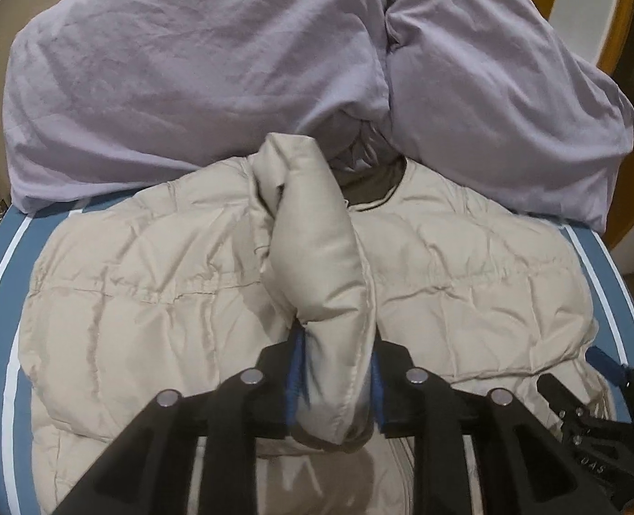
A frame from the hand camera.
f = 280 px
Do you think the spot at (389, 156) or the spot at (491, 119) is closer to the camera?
Looks like the spot at (491, 119).
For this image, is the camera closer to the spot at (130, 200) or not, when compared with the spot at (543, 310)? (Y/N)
N
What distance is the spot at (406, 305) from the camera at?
About 0.204 m.
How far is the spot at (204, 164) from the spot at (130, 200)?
That's roughly 0.097 m.
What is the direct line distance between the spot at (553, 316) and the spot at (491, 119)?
roughly 0.227 m
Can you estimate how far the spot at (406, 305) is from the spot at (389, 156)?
They're about 0.215 m apart.
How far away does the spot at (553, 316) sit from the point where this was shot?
The depth is 0.177 m.
